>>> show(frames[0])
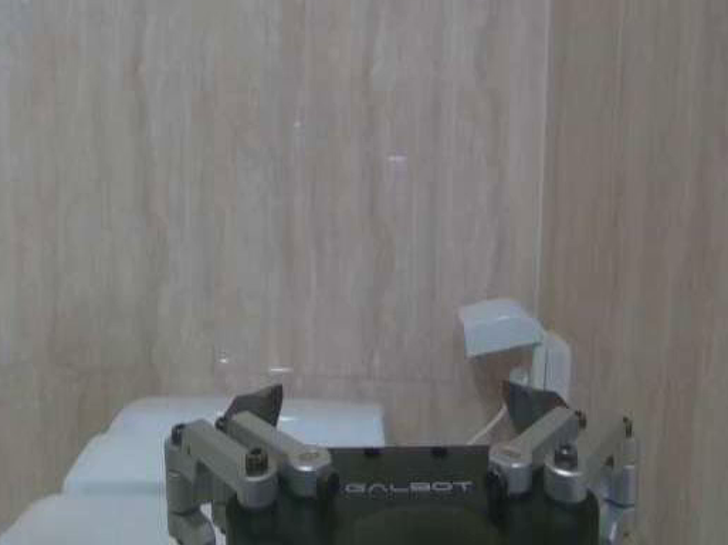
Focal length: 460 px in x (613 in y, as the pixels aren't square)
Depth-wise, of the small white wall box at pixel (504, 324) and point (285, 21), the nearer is the small white wall box at pixel (504, 324).
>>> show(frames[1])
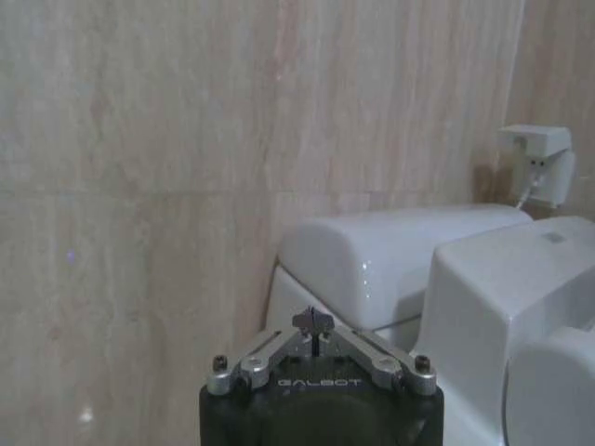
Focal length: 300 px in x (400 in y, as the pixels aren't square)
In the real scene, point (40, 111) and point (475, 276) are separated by 370 millimetres, point to point.
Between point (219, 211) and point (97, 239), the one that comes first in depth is point (97, 239).
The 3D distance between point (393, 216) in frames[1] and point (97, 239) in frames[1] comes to 332 millimetres.
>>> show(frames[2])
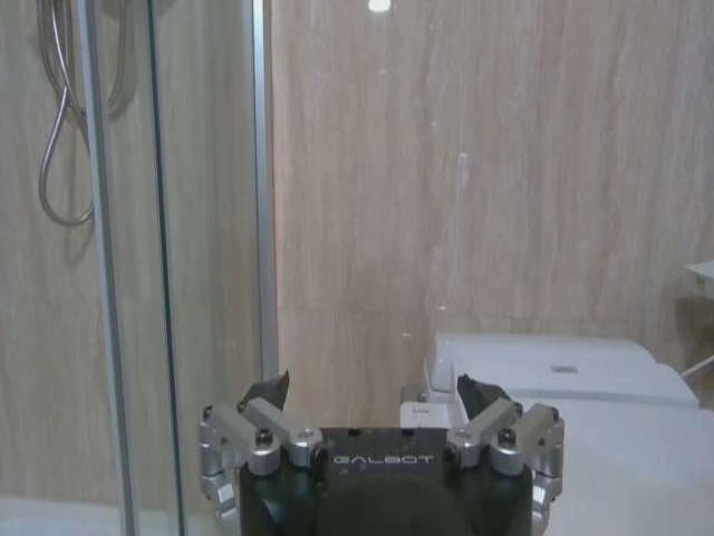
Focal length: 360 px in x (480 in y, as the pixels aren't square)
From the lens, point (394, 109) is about 820 millimetres away.
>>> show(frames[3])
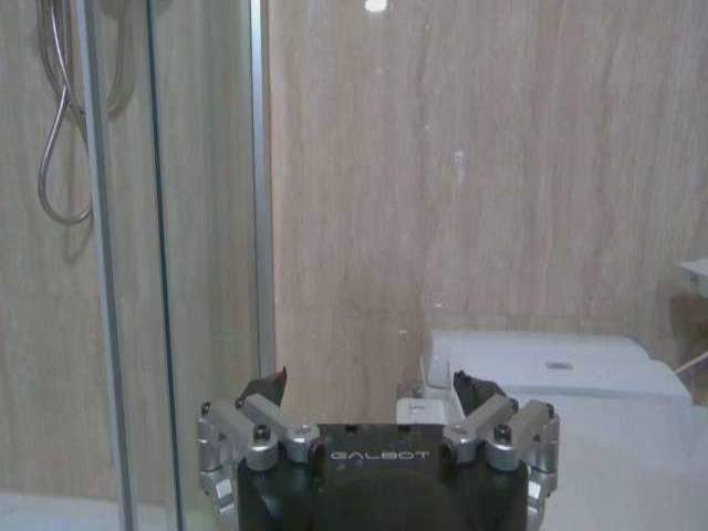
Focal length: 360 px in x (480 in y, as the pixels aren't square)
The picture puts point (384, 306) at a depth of 883 millimetres.
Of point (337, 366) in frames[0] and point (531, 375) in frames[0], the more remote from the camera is point (337, 366) in frames[0].
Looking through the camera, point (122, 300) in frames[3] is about 542 millimetres away.
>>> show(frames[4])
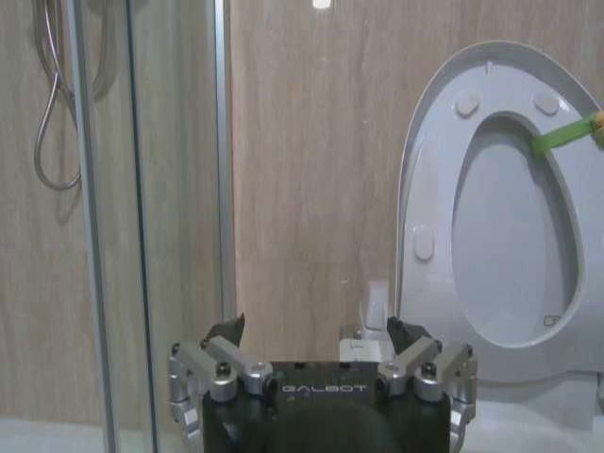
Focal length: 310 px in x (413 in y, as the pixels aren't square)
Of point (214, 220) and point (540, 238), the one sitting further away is point (214, 220).
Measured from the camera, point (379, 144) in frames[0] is 792 millimetres away.
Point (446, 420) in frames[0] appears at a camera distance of 829 millimetres.
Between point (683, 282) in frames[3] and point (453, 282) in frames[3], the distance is 523 millimetres.
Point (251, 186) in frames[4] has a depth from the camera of 874 millimetres.
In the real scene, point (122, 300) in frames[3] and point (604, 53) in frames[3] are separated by 997 millimetres, point to point.
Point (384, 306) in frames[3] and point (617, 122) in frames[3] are 604 millimetres apart.
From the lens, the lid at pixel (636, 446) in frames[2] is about 507 millimetres away.
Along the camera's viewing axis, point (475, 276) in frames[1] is 225 millimetres out.
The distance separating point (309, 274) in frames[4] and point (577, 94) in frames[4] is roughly 644 millimetres.
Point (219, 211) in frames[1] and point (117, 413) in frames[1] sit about 198 millimetres from each other.
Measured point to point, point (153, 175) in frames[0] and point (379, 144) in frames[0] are 398 millimetres apart.
